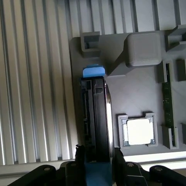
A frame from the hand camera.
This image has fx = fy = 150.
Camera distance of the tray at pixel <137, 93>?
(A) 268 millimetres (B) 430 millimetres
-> (A)
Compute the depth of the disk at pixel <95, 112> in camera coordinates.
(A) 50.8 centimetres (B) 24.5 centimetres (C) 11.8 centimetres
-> (C)
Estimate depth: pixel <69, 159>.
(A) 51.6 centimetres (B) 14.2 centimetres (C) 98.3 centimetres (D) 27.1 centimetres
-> (D)
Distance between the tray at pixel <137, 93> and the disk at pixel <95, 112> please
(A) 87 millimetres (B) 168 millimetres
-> (B)
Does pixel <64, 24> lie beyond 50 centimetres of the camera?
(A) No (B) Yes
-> (A)
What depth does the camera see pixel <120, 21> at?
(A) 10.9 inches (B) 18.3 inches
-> (A)
